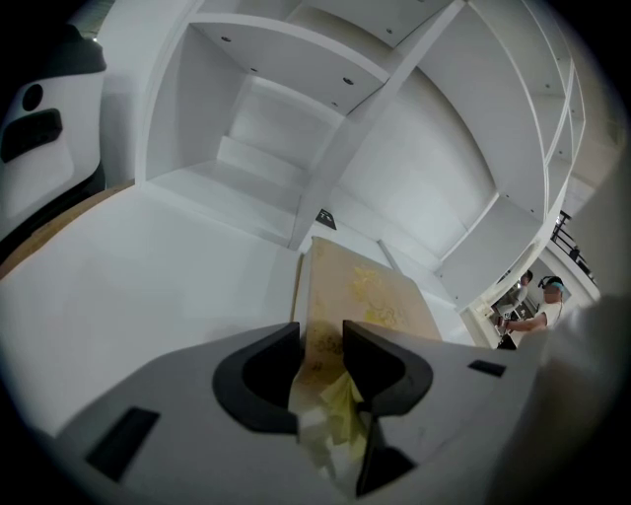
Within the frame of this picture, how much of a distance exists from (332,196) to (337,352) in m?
0.38

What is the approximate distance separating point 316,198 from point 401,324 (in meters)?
0.18

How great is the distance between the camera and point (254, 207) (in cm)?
23.4

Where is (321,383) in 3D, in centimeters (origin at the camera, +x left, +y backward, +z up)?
(-0.3, -8.8, -9.5)

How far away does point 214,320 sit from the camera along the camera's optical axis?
10.3 centimetres

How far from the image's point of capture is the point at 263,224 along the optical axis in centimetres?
21.3

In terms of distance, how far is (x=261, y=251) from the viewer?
0.19 m

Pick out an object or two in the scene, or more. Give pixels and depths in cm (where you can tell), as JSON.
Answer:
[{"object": "book", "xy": [370, 296], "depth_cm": 15.6}, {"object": "cloth", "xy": [341, 410]}]

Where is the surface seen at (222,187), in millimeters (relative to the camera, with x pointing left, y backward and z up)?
(171, -228, 116)

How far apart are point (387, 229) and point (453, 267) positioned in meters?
0.41

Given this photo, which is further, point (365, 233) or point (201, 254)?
point (365, 233)

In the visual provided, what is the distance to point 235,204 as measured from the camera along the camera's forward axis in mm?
214

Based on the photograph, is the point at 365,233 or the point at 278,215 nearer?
the point at 278,215

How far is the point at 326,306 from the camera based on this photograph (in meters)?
0.12

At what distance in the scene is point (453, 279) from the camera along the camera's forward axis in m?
0.52

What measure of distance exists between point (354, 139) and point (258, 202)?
189mm

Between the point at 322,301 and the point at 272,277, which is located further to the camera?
the point at 272,277

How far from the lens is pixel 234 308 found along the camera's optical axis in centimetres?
12.0
